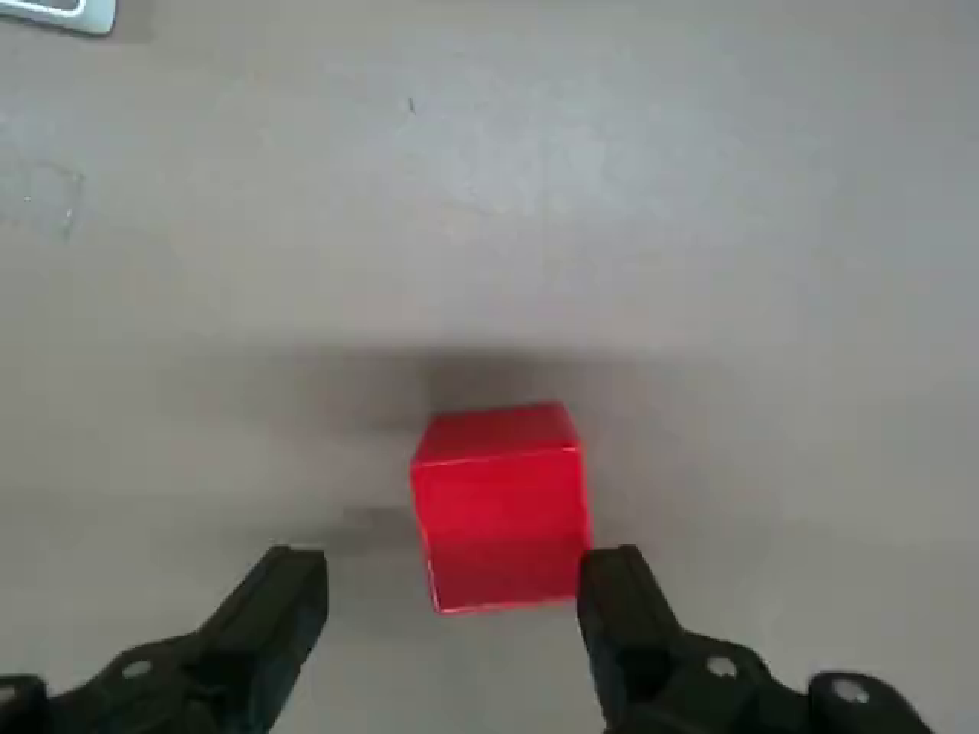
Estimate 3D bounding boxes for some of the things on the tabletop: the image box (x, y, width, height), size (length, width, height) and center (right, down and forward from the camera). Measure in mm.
- red cube: [411, 404, 179, 209], [46, 45, 52], [4, 39, 185] mm

